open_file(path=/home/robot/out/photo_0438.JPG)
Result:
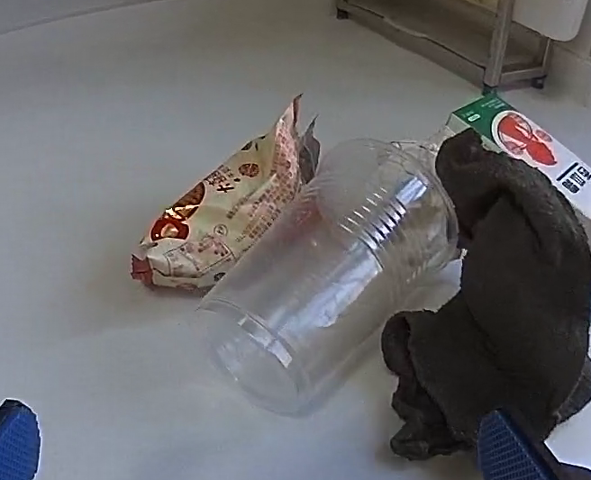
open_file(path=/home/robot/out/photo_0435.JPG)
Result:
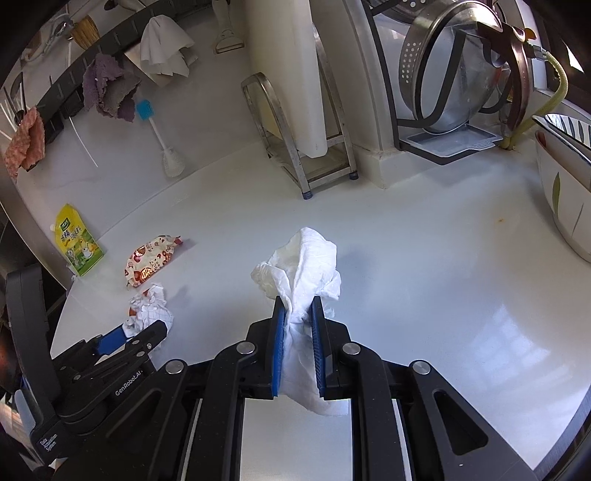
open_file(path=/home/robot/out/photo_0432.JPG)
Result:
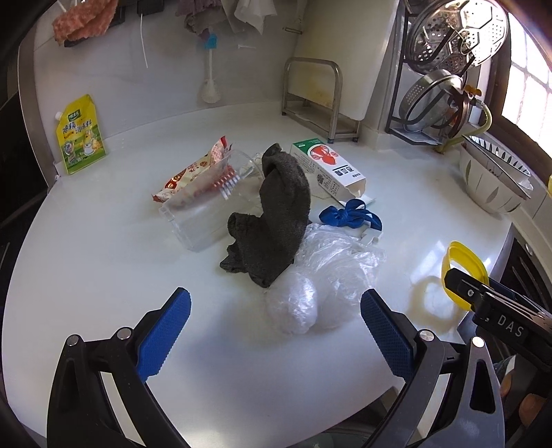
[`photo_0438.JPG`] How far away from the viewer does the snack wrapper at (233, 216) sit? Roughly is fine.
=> 9 inches
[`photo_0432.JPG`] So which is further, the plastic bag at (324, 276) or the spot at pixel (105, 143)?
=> the spot at pixel (105, 143)
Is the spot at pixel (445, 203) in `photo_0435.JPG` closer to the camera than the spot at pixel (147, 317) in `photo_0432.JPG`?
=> no
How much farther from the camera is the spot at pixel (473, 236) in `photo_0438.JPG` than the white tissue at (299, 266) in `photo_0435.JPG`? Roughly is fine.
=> 3 inches
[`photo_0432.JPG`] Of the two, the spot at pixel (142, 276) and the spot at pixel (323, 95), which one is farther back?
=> the spot at pixel (323, 95)
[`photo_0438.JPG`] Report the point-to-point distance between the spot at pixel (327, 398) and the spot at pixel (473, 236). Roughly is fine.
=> 3 inches
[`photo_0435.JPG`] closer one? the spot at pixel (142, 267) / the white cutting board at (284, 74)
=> the white cutting board at (284, 74)
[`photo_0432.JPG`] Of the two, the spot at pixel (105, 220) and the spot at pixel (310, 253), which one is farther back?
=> the spot at pixel (105, 220)
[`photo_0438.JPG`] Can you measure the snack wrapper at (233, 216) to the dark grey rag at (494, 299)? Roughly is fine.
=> 4 inches
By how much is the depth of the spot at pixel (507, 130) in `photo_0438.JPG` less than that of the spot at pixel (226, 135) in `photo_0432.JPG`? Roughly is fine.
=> 4 inches
